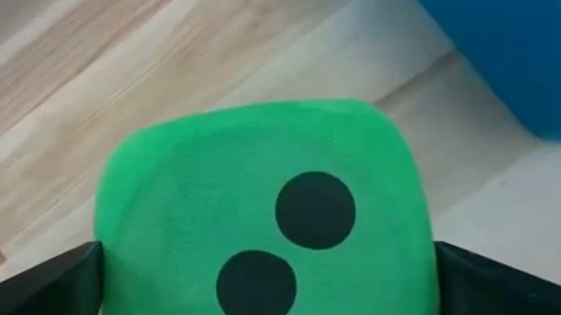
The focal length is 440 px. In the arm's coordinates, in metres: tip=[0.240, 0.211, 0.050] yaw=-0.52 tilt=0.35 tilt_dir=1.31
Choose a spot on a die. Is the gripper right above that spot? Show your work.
Die: pixel (262, 278)
Going straight down, the gripper lands at: (267, 257)
Error right in the picture ≈ -0.002 m
Error up in the picture ≈ -0.002 m
Picture right, in the arm's axes = (cos(yaw), sin(yaw)) = (cos(-0.52), sin(-0.52)) = (0.868, -0.497)
Picture up, in the arm's axes = (-sin(yaw), cos(yaw)) = (0.497, 0.868)
Move = error right * picture right + error up * picture up = -0.002 * (0.868, -0.497) + (-0.002) * (0.497, 0.868) = (-0.003, -0.001) m
New position = tip + move = (0.240, 0.211) + (-0.003, -0.001) = (0.237, 0.210) m
Distance to move = sqrt((-0.003)^2 + (-0.001)^2) = 0.003 m
Lined up (within 0.02 m)? 0.003 < 0.02, so yes
